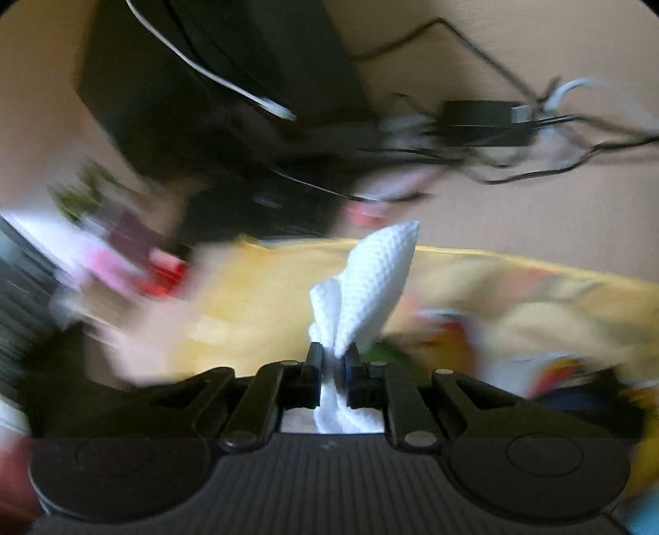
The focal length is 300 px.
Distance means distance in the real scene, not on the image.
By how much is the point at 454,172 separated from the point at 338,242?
0.154 m

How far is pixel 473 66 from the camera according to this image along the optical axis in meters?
0.265

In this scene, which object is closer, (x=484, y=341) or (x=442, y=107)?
(x=484, y=341)

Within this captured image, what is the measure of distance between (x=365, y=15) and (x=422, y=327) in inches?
13.73

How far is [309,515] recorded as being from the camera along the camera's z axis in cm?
3.4

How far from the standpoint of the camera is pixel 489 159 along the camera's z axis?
0.963ft

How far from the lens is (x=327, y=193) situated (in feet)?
1.139

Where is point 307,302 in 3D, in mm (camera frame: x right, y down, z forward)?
(-23, 25, 309)

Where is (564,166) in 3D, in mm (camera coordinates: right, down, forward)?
(242, -115, 234)

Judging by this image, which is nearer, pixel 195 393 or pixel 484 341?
pixel 195 393

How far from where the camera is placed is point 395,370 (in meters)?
0.094

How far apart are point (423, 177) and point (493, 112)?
0.121m

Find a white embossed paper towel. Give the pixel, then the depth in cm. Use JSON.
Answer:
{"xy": [371, 284], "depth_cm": 12.5}

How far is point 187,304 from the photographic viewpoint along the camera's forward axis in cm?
43.8

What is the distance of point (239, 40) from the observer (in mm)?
222

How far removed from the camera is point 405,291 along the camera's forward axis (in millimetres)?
258

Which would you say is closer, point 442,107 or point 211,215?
point 442,107

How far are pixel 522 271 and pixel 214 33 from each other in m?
0.365
